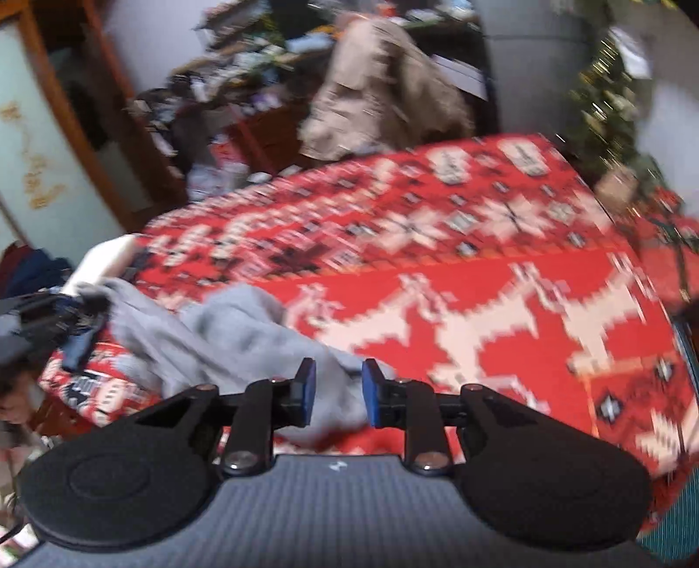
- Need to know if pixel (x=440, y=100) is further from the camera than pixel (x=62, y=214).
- Nope
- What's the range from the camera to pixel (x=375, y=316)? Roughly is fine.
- About 307 millimetres
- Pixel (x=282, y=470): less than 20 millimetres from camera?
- Nope
